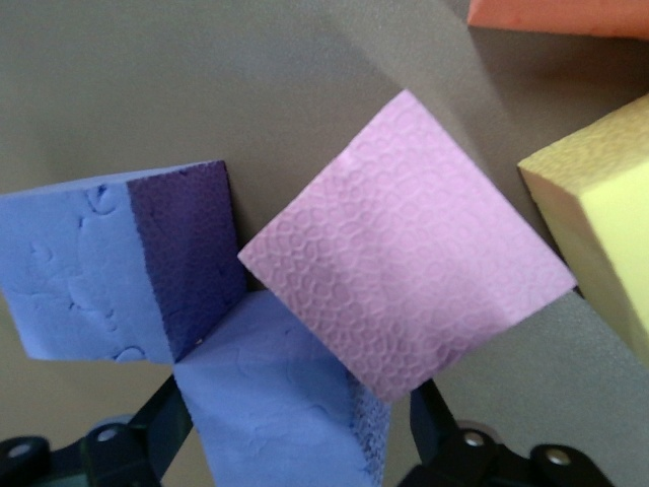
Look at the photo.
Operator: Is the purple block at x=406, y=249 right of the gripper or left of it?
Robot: To bring the tool in line with the purple block at x=406, y=249, nudge it right.
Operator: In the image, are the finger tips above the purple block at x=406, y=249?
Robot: No.
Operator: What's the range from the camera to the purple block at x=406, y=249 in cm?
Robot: Along the camera's viewing axis, the purple block at x=406, y=249 is 9.3cm out.
